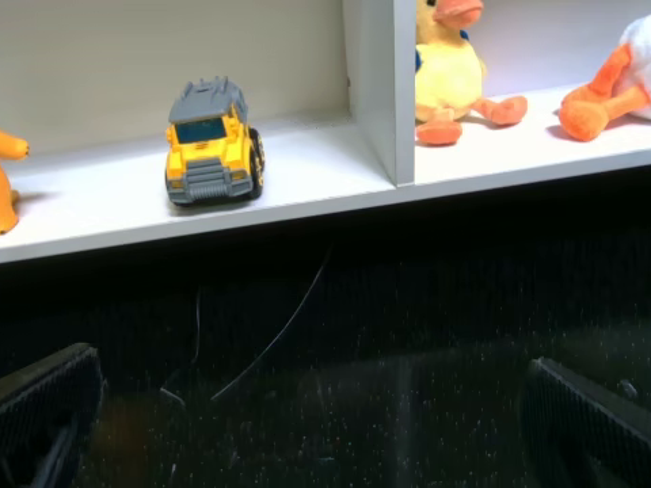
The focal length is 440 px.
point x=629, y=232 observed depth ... 386 mm
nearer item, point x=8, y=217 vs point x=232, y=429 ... point x=232, y=429
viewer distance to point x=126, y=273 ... 409 mm
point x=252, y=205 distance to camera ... 300 mm
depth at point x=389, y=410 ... 265 mm
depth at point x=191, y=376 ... 297 mm
